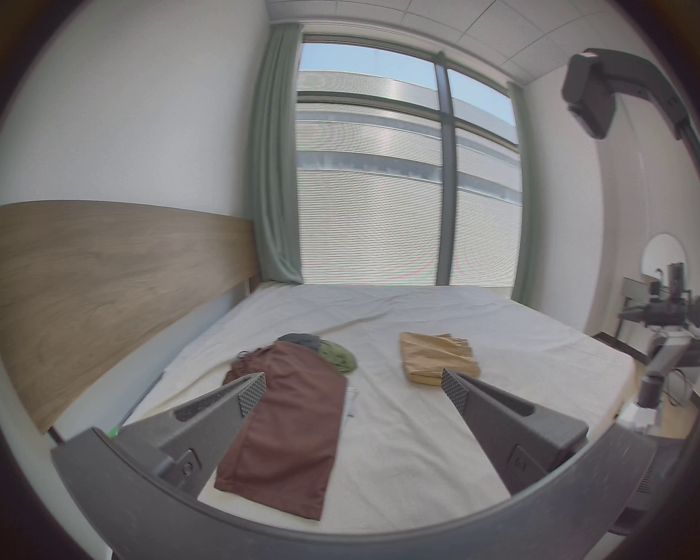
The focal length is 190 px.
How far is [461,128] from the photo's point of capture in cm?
141.4

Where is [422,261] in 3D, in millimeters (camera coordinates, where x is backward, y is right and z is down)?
(-1688, 672, -177)

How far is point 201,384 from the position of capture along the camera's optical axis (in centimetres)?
38.2

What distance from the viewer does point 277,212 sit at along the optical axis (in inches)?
48.73

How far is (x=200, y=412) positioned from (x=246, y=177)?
149.5 centimetres

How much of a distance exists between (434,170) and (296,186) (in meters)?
1.249

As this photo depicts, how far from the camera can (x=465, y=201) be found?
1525mm

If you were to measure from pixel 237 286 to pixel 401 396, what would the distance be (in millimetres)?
1030

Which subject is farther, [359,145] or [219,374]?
[359,145]

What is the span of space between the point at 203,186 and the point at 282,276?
0.795m

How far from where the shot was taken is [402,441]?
0.304m

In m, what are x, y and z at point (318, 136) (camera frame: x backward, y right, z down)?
(-1.309, -0.261, -1.181)

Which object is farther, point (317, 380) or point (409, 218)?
point (409, 218)

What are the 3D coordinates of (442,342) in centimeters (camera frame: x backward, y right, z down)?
(-59.8, 32.0, 21.4)

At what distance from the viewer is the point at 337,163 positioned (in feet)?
4.524

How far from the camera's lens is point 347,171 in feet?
4.609

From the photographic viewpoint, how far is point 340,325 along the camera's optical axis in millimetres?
785

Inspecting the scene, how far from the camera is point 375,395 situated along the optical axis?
1.436 feet

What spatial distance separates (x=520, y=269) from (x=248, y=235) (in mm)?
2532

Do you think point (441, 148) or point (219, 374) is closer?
point (219, 374)

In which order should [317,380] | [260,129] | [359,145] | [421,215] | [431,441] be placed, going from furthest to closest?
[421,215], [359,145], [260,129], [317,380], [431,441]

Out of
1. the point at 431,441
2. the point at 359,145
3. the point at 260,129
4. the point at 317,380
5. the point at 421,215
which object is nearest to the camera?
the point at 431,441

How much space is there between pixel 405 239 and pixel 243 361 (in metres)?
1.516
